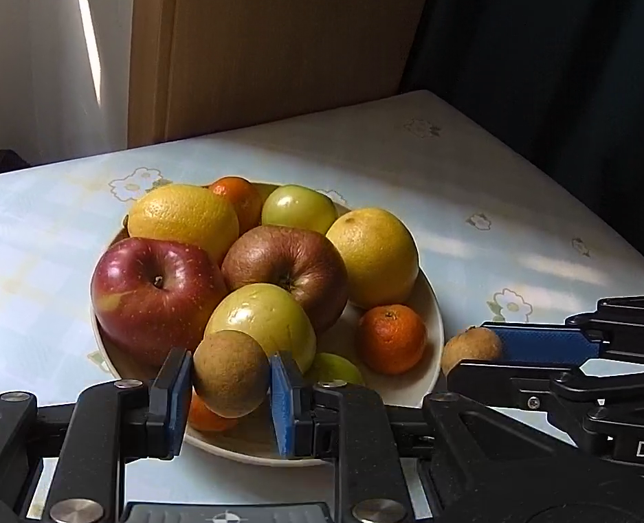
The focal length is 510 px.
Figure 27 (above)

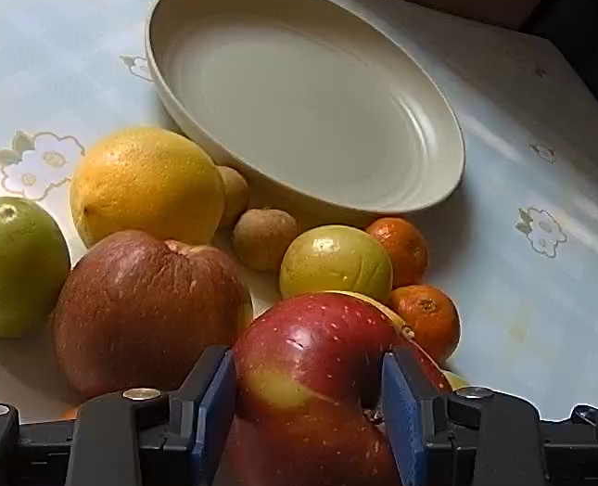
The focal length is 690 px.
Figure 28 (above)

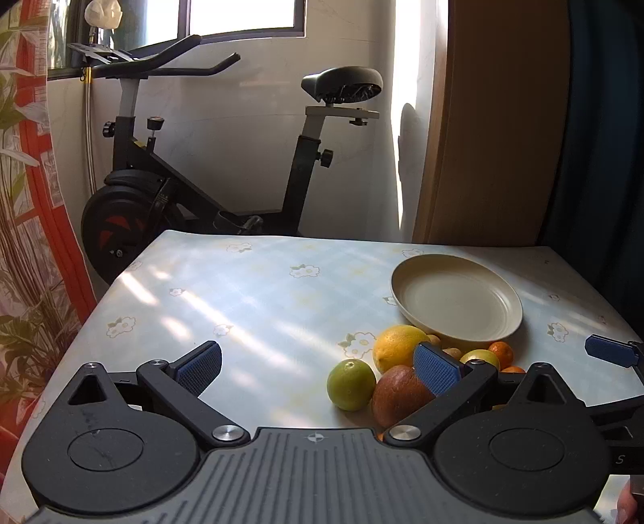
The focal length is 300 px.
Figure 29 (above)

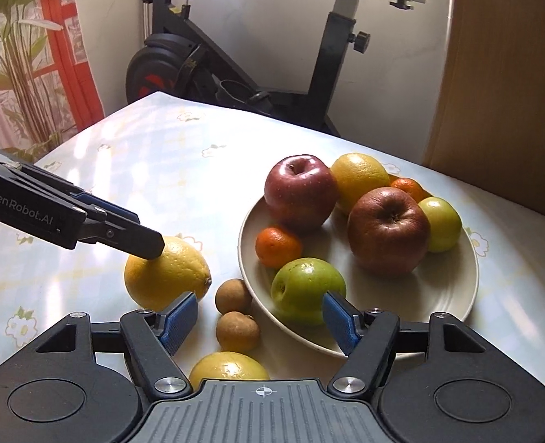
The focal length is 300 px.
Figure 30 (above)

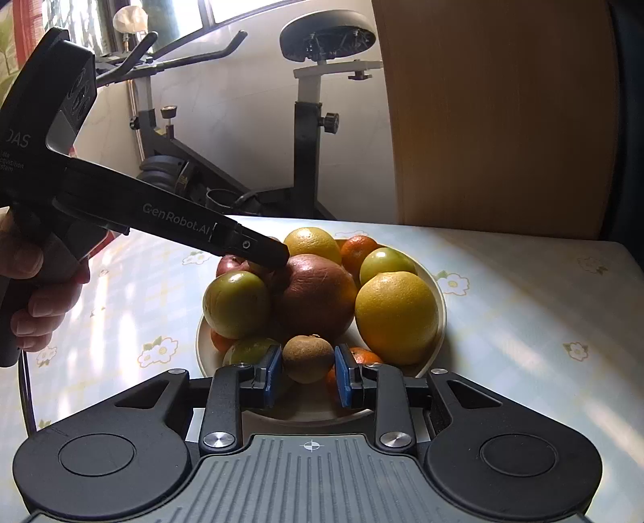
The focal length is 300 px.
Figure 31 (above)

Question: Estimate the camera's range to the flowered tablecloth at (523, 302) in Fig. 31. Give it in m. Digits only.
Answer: 0.219

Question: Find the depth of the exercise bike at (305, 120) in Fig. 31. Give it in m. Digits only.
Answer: 0.648

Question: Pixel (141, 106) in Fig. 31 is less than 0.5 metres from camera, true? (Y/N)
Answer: N.

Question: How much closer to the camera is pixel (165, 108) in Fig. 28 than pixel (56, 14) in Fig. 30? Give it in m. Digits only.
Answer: 0.168

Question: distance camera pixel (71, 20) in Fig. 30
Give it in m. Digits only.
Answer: 0.552

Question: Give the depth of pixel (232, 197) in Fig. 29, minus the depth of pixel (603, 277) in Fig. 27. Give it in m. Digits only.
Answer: 0.657

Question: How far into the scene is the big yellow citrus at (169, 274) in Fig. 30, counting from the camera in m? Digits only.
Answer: 0.182

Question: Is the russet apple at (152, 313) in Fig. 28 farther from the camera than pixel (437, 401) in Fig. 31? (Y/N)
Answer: Y.

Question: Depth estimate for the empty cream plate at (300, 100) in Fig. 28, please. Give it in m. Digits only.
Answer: 0.384

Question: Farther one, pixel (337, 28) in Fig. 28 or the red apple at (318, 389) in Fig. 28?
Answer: pixel (337, 28) in Fig. 28

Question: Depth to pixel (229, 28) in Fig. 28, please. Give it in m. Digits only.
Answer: 0.394

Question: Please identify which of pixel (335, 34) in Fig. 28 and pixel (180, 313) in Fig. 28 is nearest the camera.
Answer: pixel (180, 313) in Fig. 28

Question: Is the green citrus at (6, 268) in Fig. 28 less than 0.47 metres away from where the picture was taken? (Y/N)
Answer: Y.

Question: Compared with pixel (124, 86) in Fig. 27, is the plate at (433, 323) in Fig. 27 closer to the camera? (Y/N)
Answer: Y.

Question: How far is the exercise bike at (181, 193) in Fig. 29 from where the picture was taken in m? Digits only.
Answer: 0.830

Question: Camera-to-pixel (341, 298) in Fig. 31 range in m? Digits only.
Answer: 0.196

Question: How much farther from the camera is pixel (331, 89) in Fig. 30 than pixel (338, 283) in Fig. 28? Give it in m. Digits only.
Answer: 0.442

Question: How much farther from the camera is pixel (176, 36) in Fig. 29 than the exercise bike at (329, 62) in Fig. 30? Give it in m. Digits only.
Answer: 0.197

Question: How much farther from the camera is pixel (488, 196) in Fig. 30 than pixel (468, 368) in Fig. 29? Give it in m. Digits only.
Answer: 0.219

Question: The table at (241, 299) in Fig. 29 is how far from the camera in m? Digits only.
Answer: 0.395

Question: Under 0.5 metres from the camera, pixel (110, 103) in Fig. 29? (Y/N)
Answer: N.

